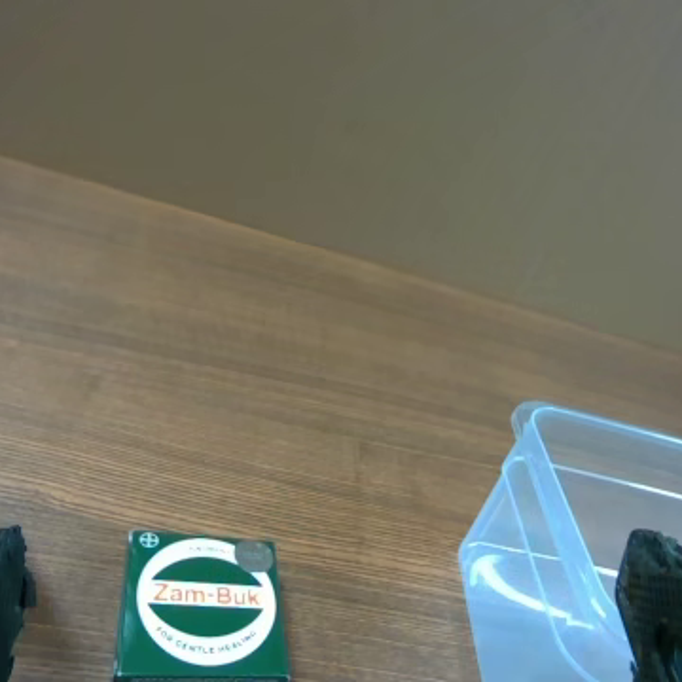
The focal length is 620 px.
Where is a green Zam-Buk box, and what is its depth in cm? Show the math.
Pixel: (201, 614)
Edges: (122, 606), (279, 606)
Size in pixels = 279 - 122 = 157 px
Physical size ≈ 6.1 cm
Depth = focal length * physical size / size in pixels = 620 * 6.1 / 157 = 24.1 cm
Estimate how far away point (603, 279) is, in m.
0.639
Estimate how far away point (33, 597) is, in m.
0.247
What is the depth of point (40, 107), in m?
0.549
